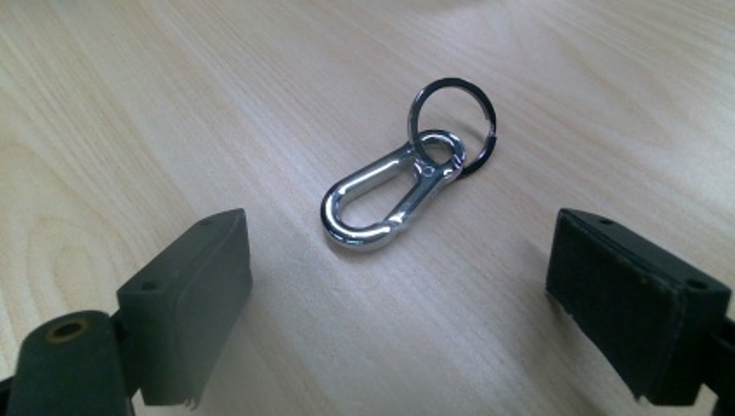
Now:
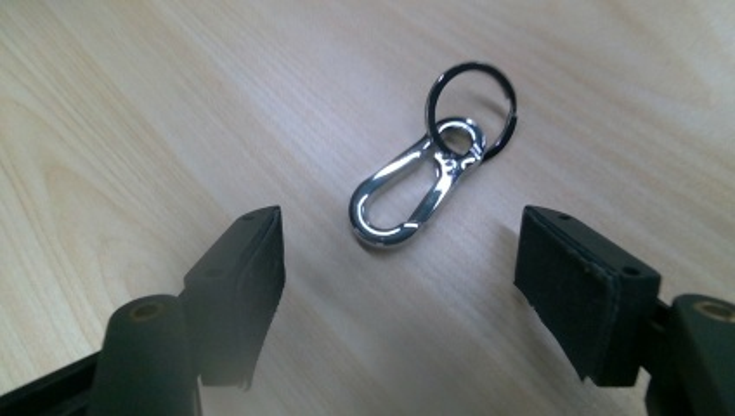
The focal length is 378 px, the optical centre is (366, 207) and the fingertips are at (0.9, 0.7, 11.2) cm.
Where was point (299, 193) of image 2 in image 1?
[269, 189]
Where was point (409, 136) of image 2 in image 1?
[390, 148]
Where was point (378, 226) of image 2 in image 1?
[350, 226]
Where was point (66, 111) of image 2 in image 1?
[41, 95]
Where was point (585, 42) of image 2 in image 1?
[556, 86]
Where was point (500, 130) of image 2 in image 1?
[480, 147]
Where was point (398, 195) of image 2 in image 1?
[373, 200]
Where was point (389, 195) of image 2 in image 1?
[363, 199]
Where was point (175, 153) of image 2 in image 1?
[147, 142]
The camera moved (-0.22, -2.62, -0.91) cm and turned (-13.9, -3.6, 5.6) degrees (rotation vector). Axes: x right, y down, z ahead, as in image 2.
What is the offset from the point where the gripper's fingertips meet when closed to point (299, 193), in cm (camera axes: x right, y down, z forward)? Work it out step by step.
In image 1: (269, 189)
Lens distortion: small
Corrected for the turn = (269, 189) rotated by (13.9, 3.6, -5.6) degrees = (285, 104)
Shift in y = 104 - 193 = -89 px
Pixels from centre = 104 - 207 = -103 px
Depth = (focal length * move down - pixels from centre * move ahead) / shift = (378 * (-2.62) - (-103) * (-0.91)) / (-89) = (-990.36 - 93.73) / (-89) = -1084.09 / (-89) = 12.2 cm
Right of the camera = (x - centre x) * depth / focal length = (299 - 366) * 12.2 / 378 = -2.2 cm
Down from the camera = (y - centre y) * depth / focal length = (193 - 207) * 12.2 / 378 = -0.5 cm
Offset = (right, down, depth) - fingertips = (-2.2, -0.5, 12.2) - (0.9, 0.7, 11.2) = (-3.1, -1.2, 1.0) cm
Between the fingers? maybe
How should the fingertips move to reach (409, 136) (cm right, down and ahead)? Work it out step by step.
In image 1: (390, 148)
Lens distortion: small
Corrected for the turn = (390, 148) rotated by (13.9, 3.6, -5.6) degrees = (406, 44)
Shift in y = 44 - 136 = -92 px
Pixels from centre = 44 - 207 = -163 px
Depth = (focal length * move down - pixels from centre * move ahead) / shift = (378 * (-2.62) - (-163) * (-0.91)) / (-92) = (-990.36 - 148.33) / (-92) = -1138.69 / (-92) = 12.4 cm
Right of the camera = (x - centre x) * depth / focal length = (409 - 366) * 12.4 / 378 = 1.4 cm
Down from the camera = (y - centre y) * depth / focal length = (136 - 207) * 12.4 / 378 = -2.3 cm
Offset = (right, down, depth) - fingertips = (1.4, -2.3, 12.4) - (0.9, 0.7, 11.2) = (0.5, -3.0, 1.2) cm
Between the fingers? no
